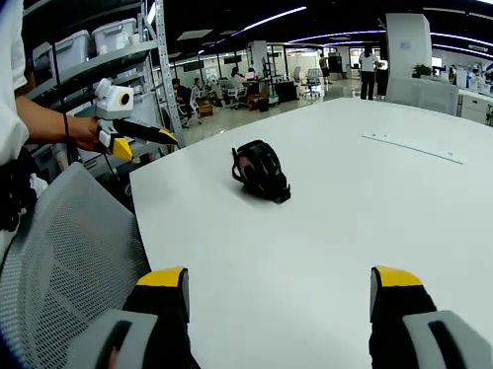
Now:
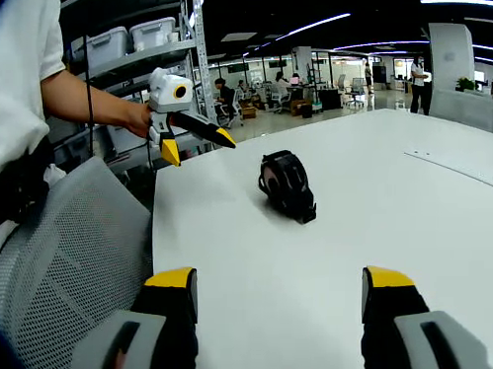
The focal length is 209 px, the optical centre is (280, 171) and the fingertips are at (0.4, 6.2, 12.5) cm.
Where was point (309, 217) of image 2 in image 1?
[284, 197]
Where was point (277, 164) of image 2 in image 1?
[252, 152]
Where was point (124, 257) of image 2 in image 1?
[117, 258]
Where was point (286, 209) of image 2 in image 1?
[263, 192]
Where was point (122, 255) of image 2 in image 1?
[114, 256]
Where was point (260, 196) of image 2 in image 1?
[235, 184]
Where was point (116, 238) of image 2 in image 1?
[105, 240]
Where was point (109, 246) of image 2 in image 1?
[99, 249]
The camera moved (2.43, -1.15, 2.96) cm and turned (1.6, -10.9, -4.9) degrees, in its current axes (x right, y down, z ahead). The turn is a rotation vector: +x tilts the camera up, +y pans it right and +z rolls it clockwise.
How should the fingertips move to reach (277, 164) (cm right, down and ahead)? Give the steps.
Match in image 1: (252, 152)
Lens distortion: small
With the camera's turn undone = (252, 152) rotated by (-1.6, 10.9, 4.9) degrees = (293, 157)
Disparity in x = 293 - 277 = 16 px
Pixels from centre = 293 - 280 = 13 px
Depth = (focal length * move right - pixels from centre * move ahead) / disparity = (209 * 2.43 - 13 * 2.96) / 16 = (507.87 - 38.48) / 16 = 469.39 / 16 = 29.3 cm
Right of the camera = (x - centre x) * depth / focal length = (277 - 280) * 29.3 / 209 = -0.4 cm
Down from the camera = (y - centre y) * depth / focal length = (164 - 171) * 29.3 / 209 = -1.0 cm
From the fingertips = (right, down, depth) - fingertips = (-0.4, -1.0, 29.3) - (0.4, 6.2, 12.5) = (-0.8, -7.2, 16.8) cm
Is that point where the fingertips would close? no
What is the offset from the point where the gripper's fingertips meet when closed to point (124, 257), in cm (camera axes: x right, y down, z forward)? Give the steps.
Match in image 1: (117, 258)
Lens distortion: too large to triangulate
Depth by eye ~ 21.9 cm
Right of the camera ~ -22.3 cm
Down from the camera ~ 12.2 cm
From the fingertips = (right, down, depth) - fingertips = (-22.3, 12.2, 21.9) - (0.4, 6.2, 12.5) = (-22.7, 6.0, 9.4) cm
Is that point where the fingertips would close? no
